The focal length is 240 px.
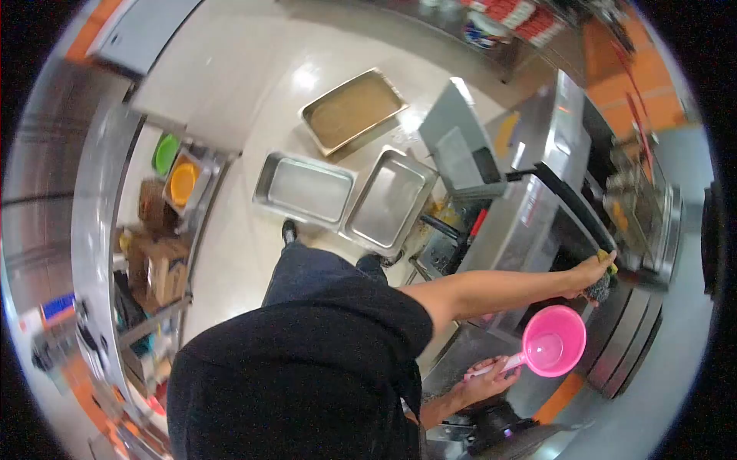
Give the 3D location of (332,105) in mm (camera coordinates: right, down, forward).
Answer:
(-152, -736, 1131)

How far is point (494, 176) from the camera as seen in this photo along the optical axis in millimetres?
649

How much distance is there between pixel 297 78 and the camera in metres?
1.299

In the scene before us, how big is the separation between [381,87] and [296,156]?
0.628m

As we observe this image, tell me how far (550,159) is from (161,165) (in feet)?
6.190

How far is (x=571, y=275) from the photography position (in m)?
0.273

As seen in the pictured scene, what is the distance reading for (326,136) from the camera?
118.0 centimetres

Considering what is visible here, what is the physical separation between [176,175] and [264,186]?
1.950 feet

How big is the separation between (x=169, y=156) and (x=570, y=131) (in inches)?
74.18

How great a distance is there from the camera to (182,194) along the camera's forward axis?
107.4cm

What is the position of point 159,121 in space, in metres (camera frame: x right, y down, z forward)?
(-1.323, -0.784, 0.971)

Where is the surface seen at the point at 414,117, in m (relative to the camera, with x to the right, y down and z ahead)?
(0.345, -0.782, 1.318)

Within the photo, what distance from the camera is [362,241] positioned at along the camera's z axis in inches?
49.05

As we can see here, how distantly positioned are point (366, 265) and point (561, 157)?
1.018 meters

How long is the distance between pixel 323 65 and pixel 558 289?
175.1cm

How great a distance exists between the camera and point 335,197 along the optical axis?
1278 mm

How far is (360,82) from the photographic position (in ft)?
3.532

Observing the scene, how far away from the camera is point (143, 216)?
1.055 metres
